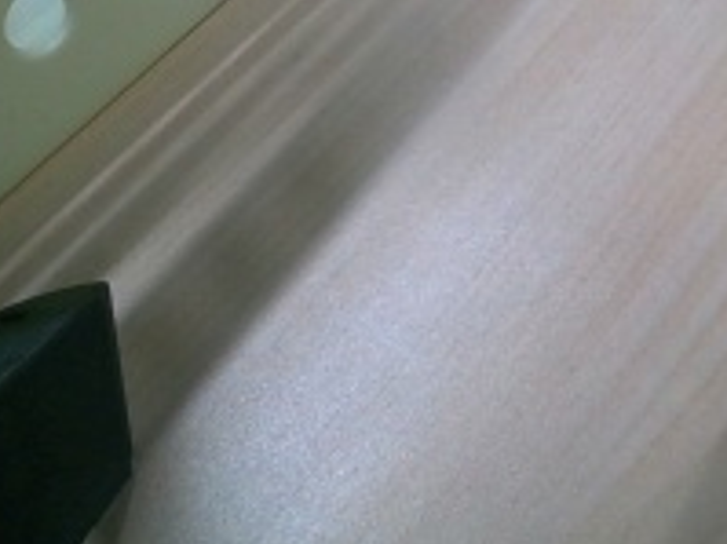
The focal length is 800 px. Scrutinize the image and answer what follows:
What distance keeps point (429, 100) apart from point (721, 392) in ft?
0.19

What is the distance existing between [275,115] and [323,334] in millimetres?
36

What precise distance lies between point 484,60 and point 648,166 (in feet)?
0.10

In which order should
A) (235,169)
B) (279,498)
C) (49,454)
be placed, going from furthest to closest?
1. (235,169)
2. (279,498)
3. (49,454)

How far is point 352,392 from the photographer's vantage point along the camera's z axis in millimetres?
100

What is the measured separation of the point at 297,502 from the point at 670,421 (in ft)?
0.15

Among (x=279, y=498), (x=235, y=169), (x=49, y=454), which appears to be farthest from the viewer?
(x=235, y=169)

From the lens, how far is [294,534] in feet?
0.31

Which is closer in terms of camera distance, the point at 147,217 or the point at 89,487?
the point at 89,487

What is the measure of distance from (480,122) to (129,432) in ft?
0.21

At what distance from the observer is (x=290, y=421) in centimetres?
9.9

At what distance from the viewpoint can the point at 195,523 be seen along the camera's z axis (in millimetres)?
95

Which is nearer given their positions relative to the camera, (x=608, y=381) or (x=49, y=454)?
(x=49, y=454)

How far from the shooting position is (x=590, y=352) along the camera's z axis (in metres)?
0.10

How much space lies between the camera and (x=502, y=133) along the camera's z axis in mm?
116

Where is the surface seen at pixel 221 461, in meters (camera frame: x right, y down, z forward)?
(-0.017, 0.023, 0.098)

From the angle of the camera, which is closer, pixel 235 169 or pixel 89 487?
pixel 89 487

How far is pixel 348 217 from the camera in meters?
0.11

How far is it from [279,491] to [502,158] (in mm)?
55

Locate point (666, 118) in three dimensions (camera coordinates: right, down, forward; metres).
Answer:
(0.046, -0.023, 0.116)

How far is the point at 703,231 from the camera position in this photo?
108mm

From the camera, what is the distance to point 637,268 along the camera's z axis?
0.347 feet

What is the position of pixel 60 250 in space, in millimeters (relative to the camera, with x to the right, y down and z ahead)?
(-41, -3, 111)
